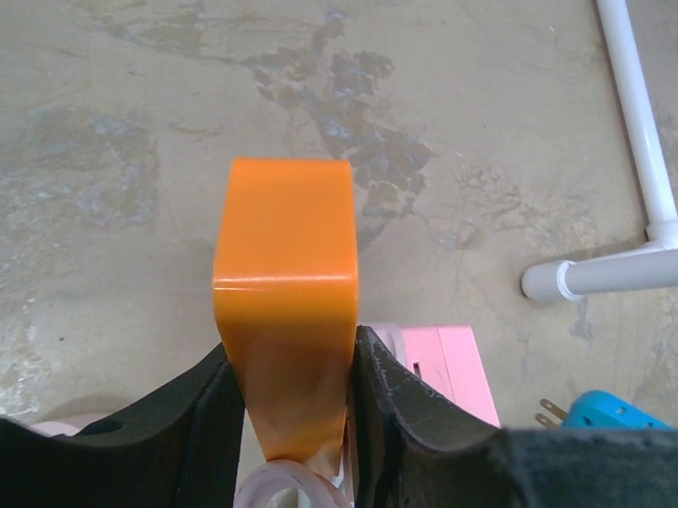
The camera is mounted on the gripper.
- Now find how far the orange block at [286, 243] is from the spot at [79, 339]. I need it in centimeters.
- 23.4 centimeters
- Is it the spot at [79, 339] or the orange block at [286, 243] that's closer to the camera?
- The orange block at [286, 243]
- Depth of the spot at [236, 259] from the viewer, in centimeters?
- 9.4 centimeters
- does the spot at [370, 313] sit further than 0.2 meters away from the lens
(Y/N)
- Y
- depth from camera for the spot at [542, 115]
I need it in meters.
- 0.463 meters
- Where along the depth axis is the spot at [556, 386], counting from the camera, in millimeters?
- 419 millimeters
